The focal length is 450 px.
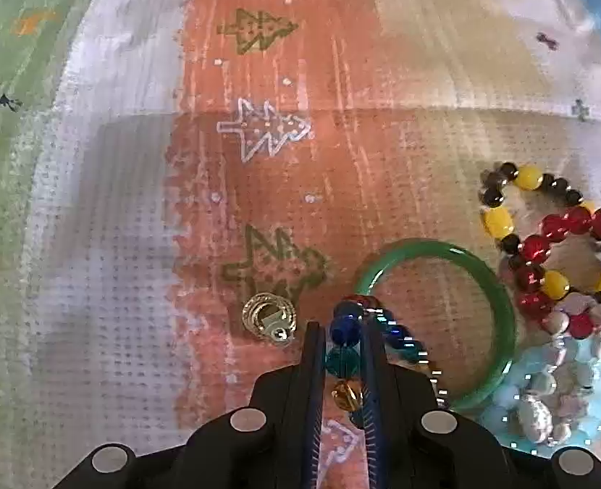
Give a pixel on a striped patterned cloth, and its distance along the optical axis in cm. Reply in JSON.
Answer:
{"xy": [43, 156], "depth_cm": 17.6}

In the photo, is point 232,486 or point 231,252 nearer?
point 232,486

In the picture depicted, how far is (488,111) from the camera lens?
215 mm

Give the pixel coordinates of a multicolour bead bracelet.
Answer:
[345, 356]

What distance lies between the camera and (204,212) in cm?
17.8

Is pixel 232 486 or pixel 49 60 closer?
pixel 232 486

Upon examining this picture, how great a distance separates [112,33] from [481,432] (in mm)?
246

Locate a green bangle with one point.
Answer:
[443,322]

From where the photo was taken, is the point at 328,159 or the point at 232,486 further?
the point at 328,159

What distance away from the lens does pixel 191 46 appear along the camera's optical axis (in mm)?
213

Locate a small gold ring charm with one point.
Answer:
(269, 316)

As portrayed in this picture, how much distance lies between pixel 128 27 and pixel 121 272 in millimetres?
141

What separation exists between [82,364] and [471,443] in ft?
0.445

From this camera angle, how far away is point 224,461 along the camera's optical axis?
7.0cm

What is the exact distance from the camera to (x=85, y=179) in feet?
0.574

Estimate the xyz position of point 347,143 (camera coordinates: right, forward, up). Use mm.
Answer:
(21, 200, 46)

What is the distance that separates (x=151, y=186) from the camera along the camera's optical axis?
0.179m

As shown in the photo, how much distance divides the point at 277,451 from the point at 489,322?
0.131 meters

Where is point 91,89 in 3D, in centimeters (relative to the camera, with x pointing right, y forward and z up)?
(-10.5, 19.4, 7.5)

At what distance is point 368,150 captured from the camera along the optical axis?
0.200m

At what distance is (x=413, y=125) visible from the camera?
0.207 meters
